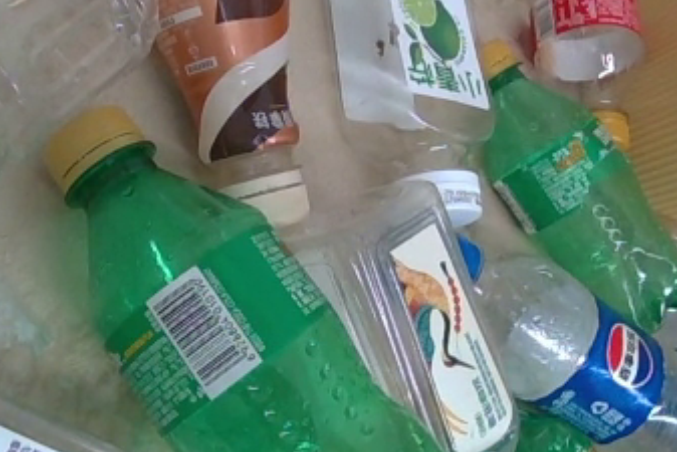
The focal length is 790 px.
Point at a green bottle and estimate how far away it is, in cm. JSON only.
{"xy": [254, 388], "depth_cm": 20.4}
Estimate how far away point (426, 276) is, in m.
0.256
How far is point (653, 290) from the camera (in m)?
0.369
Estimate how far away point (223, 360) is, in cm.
20.4
